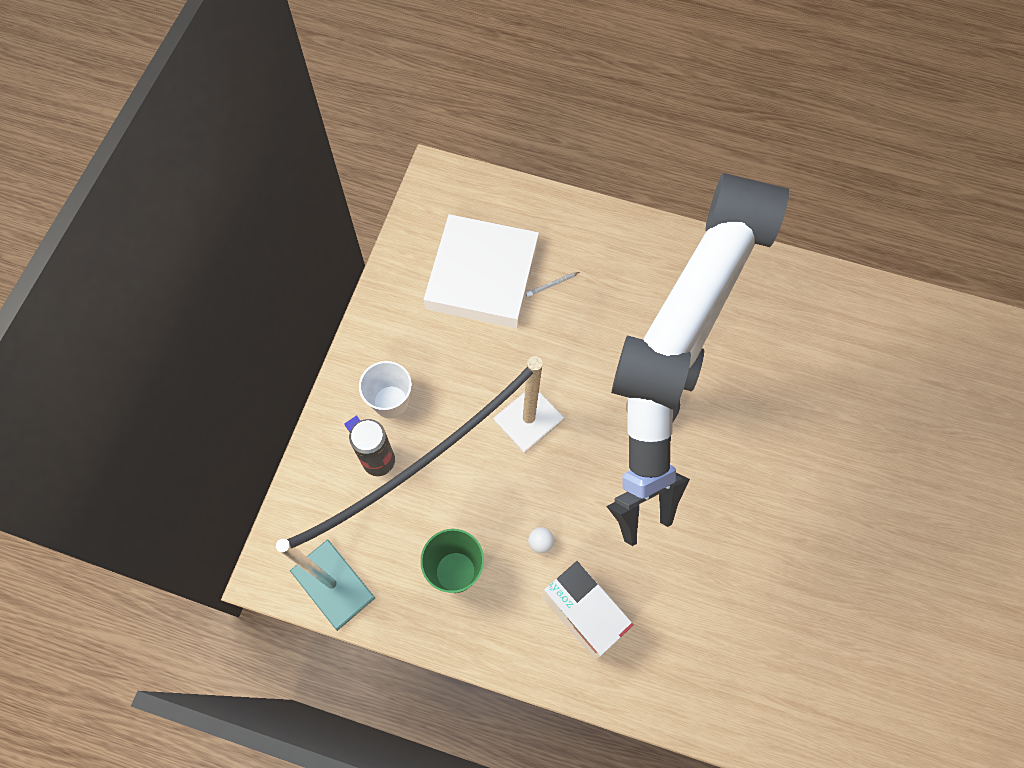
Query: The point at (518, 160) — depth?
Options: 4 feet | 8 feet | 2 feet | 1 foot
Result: 8 feet
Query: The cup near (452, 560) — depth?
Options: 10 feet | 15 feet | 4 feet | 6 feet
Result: 4 feet
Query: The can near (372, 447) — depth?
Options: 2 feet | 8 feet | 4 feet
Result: 4 feet
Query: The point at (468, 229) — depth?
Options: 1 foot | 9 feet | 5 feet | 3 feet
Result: 5 feet
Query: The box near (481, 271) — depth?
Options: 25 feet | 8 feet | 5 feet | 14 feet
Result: 5 feet
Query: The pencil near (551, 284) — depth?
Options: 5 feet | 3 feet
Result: 5 feet
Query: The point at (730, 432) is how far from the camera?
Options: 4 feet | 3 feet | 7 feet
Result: 4 feet
